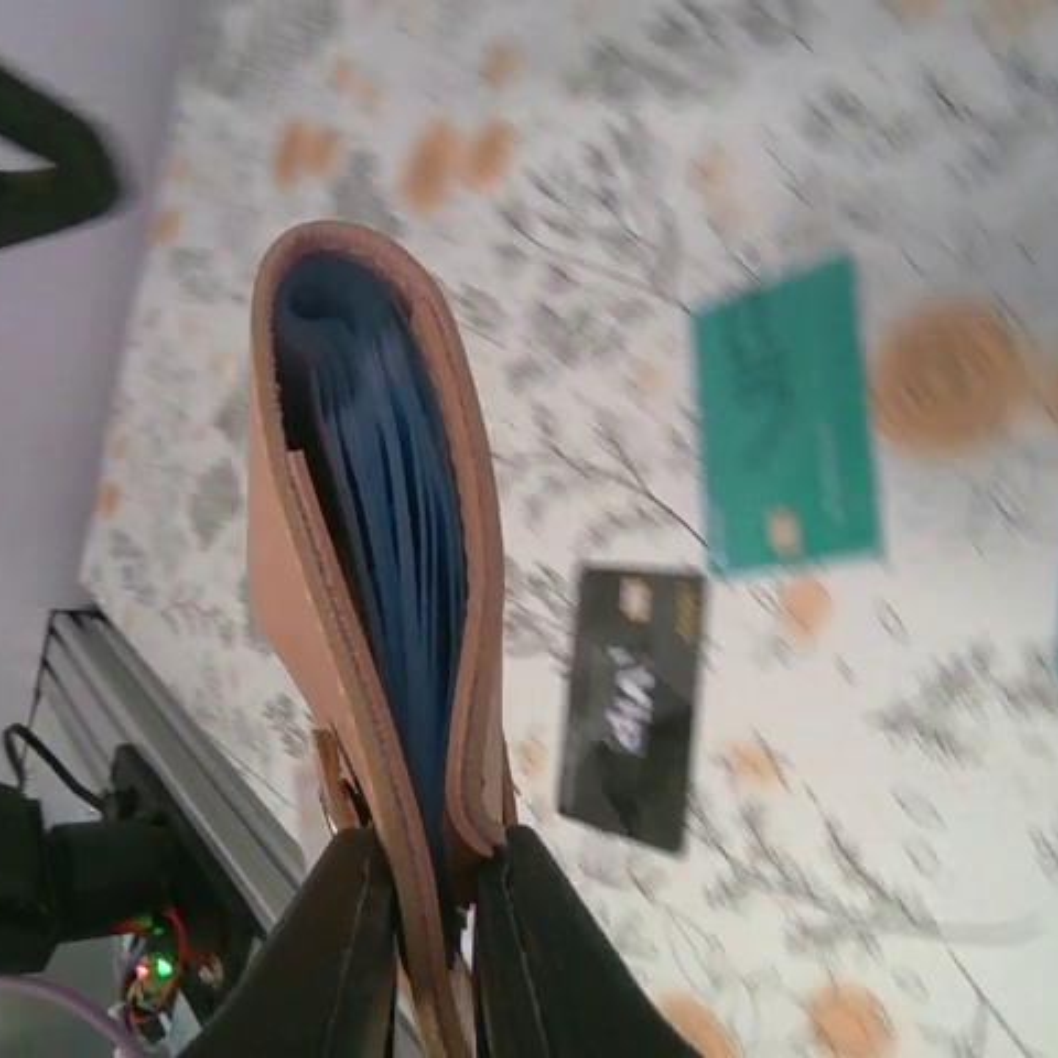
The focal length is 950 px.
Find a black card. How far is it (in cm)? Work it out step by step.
Location: (642, 607)
Endpoints: (620, 834), (643, 572)
Size in pixels = sqrt((643 - 620)^2 + (834 - 572)^2) = 263 px
Physical size ≈ 8.3 cm
Distance = focal length * physical size / size in pixels = 950 * 8.3 / 263 = 30.0 cm
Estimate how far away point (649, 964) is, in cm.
28.4
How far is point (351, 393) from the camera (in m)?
0.094
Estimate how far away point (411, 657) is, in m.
0.087
